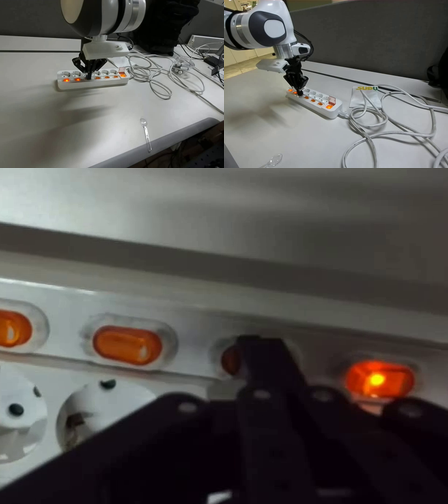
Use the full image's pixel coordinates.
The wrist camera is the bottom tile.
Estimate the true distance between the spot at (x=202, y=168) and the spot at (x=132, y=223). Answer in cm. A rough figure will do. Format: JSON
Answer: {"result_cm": 3}
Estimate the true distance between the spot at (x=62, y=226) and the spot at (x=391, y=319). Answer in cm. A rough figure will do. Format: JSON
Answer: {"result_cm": 12}
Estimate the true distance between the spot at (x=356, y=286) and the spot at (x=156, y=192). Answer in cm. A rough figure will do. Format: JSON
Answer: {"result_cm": 8}
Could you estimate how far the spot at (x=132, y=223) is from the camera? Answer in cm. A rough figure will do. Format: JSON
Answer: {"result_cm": 19}
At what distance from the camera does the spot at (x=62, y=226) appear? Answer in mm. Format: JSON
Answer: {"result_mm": 187}
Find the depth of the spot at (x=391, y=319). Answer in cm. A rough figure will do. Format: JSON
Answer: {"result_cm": 19}
